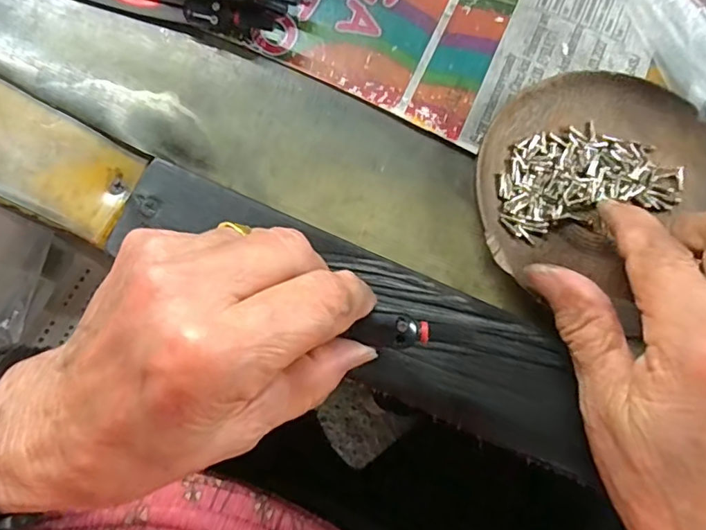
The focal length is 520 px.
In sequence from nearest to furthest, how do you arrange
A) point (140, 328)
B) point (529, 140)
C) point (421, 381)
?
1. point (140, 328)
2. point (421, 381)
3. point (529, 140)

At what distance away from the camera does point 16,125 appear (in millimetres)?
214

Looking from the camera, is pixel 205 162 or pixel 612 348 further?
pixel 205 162

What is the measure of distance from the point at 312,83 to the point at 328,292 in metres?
0.132

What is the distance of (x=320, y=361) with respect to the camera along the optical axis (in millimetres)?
178

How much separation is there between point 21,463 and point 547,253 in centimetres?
21.1

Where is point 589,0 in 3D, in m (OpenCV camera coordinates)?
(0.119, -0.136, 0.274)

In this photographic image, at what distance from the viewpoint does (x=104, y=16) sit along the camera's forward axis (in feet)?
0.764

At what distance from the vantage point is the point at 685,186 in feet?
0.823

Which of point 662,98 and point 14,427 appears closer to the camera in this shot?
point 14,427

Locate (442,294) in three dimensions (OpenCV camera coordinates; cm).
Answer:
(3.6, 1.1, 22.5)

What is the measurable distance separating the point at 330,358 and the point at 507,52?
7.08 inches

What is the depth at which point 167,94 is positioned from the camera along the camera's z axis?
9.00 inches

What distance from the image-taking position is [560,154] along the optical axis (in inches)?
9.66

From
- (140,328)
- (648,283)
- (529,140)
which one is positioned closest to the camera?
(140,328)

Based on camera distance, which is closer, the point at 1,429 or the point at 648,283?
the point at 1,429

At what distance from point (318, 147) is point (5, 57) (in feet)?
0.503

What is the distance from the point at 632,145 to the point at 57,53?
26.9cm

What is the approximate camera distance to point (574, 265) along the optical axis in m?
0.240

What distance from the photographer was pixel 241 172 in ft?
0.757

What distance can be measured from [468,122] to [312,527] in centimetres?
22.7

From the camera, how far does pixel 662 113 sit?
0.831ft

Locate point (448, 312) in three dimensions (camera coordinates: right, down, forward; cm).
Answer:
(3.8, 1.9, 22.5)
